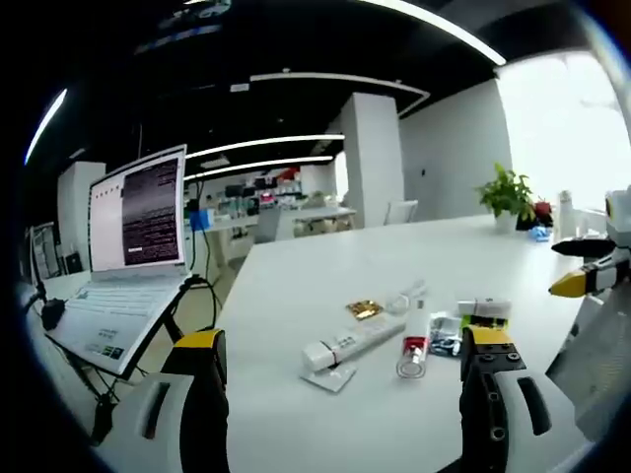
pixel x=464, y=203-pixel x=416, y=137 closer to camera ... pixel x=464, y=203
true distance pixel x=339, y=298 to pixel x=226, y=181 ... 5.86 m
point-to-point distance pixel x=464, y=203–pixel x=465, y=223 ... 1.58 m
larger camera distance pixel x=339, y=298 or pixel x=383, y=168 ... pixel x=383, y=168
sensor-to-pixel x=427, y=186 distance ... 3.11 m
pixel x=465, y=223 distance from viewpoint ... 1.23 m
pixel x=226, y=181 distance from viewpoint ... 5.10 m
